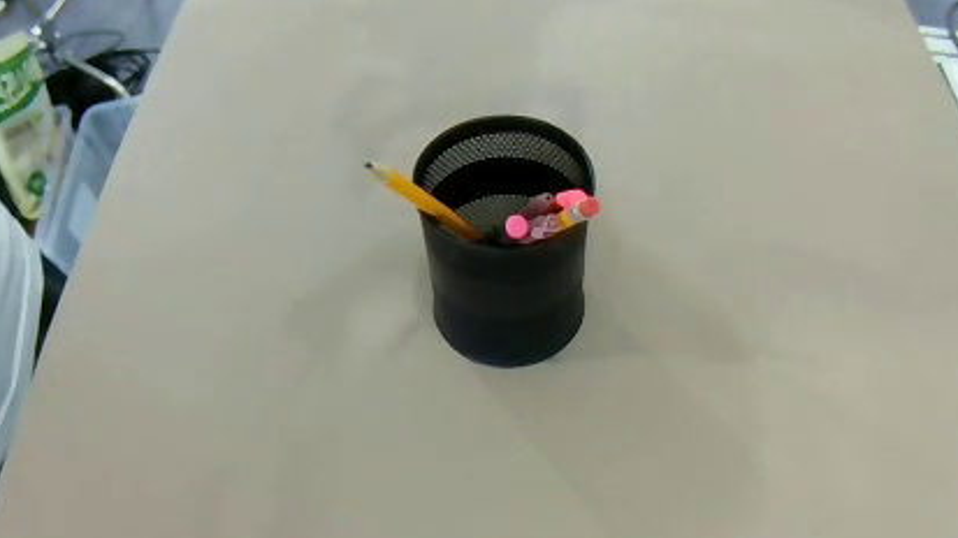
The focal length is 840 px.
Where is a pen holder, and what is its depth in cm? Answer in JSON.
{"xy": [509, 302], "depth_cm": 38.8}
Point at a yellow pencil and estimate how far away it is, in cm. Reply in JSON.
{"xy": [446, 216], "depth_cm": 35.9}
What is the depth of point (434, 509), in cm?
40.2
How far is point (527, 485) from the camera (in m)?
0.399
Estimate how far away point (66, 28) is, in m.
2.341
